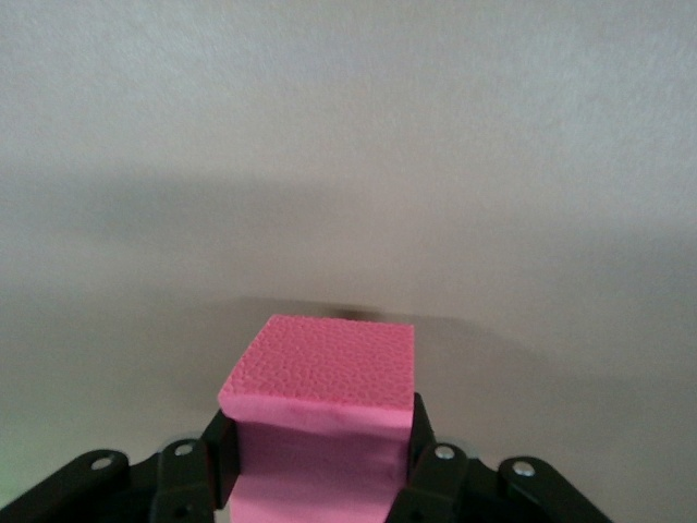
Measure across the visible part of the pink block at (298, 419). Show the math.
Physical span ≈ 5.6 cm
Endpoints: (234, 419), (411, 419)
Apparent span = 411 - 234 = 177 px
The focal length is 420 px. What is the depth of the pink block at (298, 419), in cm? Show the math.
Depth = focal length * physical span / apparent span = 420 * 5.6 / 177 = 13.3 cm
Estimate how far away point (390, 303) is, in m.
0.21
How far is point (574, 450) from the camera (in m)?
0.22
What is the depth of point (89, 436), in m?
0.26
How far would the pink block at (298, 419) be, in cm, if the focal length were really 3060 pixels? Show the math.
Depth = focal length * physical span / apparent span = 3060 * 5.6 / 177 = 96.8 cm
